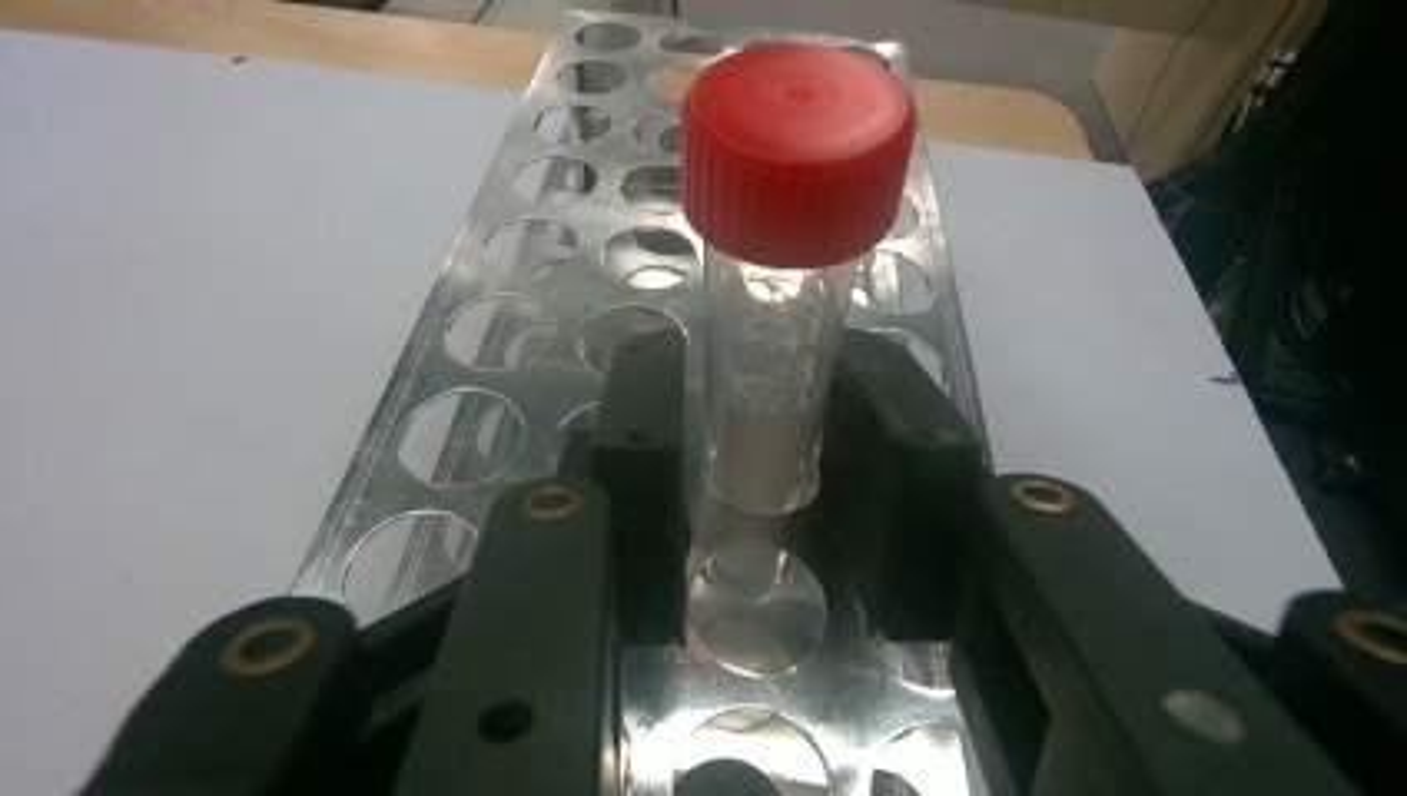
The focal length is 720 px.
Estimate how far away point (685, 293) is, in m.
0.131
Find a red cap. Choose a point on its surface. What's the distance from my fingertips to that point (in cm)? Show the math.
Where the fingertips would meet: pixel (760, 439), depth ≈ 11.2 cm
Red cap: pixel (798, 111), depth ≈ 5.5 cm
Ahead = object depth - fingertip depth = 5.5 - 11.2 = -5.7 cm
Right of the fingertips ≈ -0.2 cm
Down from the fingertips ≈ -2.8 cm
Straight-line distance = sqrt(ahead^2 + right^2 + down^2) = sqrt((-5.7)^2 + (-0.2)^2 + (-2.8)^2) = 6.4 cm
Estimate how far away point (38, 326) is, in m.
0.214
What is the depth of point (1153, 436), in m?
0.223
